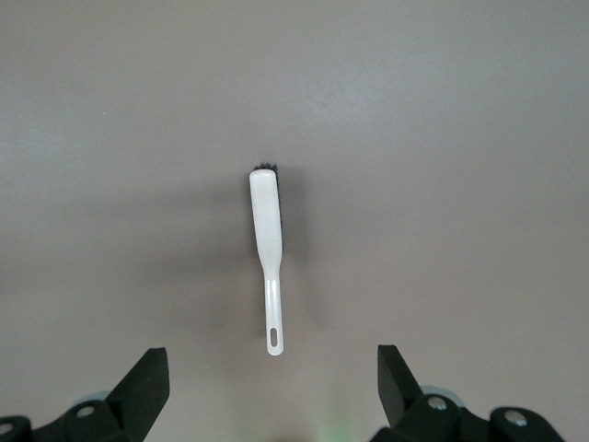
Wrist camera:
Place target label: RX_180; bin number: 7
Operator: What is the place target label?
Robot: RX_180
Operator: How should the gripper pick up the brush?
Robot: Close the fingers across the narrow handle and avoid squeezing the bristles.
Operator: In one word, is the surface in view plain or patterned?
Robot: Plain
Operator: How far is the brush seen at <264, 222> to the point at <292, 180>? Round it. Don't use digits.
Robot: eight centimetres
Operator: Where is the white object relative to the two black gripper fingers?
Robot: It is ahead of the fingers, lying between their two sides in the view.
